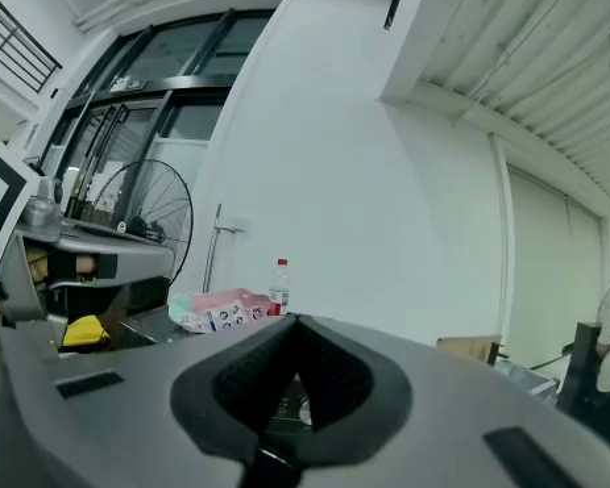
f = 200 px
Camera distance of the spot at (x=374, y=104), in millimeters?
Maybe 1218 millimeters.
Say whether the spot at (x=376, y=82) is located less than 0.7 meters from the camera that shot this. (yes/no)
No
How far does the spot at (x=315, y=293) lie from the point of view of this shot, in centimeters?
It's about 110.6 centimeters away.
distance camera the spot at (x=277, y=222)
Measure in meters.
The camera is 1.137 meters from the spot at (x=277, y=222).
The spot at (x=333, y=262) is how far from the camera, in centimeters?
The depth is 112.2 centimeters.
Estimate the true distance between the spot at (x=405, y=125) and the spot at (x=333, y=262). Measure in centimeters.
Best guess: 111.6 centimeters.
